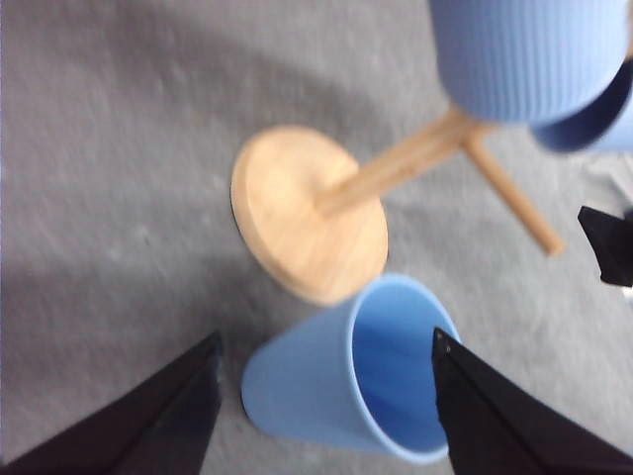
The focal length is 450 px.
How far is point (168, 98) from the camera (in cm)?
31.5
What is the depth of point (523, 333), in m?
0.519
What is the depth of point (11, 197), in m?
0.228
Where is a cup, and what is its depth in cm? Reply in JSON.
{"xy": [343, 381], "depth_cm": 18.6}
